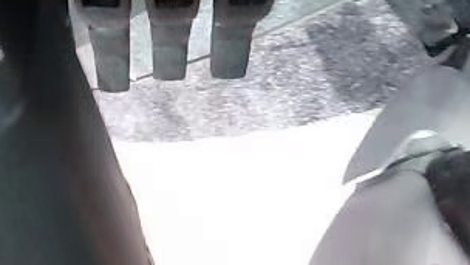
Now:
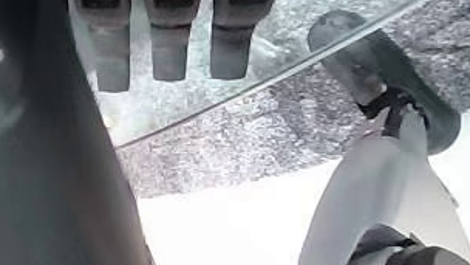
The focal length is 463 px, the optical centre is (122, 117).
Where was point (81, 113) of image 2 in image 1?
on the gripper
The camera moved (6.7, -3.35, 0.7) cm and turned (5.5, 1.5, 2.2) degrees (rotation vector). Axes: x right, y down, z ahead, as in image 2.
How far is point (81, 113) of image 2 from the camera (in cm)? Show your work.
In image 1: it moves with the camera, so can't triangulate
Depth by eye ≈ 7.4 cm
